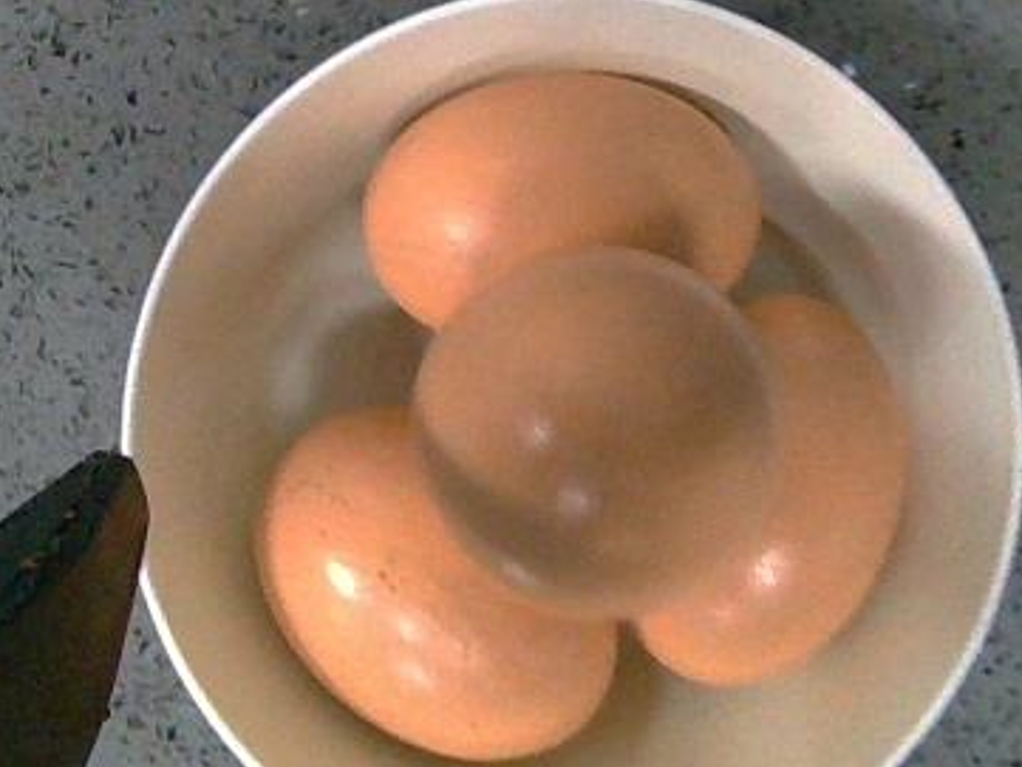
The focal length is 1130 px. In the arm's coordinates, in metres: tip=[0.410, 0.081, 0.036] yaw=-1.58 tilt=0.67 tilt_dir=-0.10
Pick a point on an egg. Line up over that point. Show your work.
Egg: at (595, 431)
Going straight down, the gripper lands at: (547, 473)
Offset right in the picture ≈ 0.005 m
Offset up in the picture ≈ 0.005 m
Picture right, in the arm's axes = (cos(yaw), sin(yaw)) = (cos(-1.58), sin(-1.58)) = (-0.009, -1.000)
Picture up, in the arm's axes = (-sin(yaw), cos(yaw)) = (1.000, -0.009)
Move = offset right · picture right + offset up · picture up = 0.005 · (-0.009, -1.000) + 0.005 · (1.000, -0.009) = (0.005, -0.005) m
Target = tip + move = (0.410, 0.081) + (0.005, -0.005) = (0.415, 0.076) m
Distance to move = √(0.005² + (-0.005)²) = 0.007 m
Lined up already (within 0.02 m)? 0.007 < 0.02, so yes
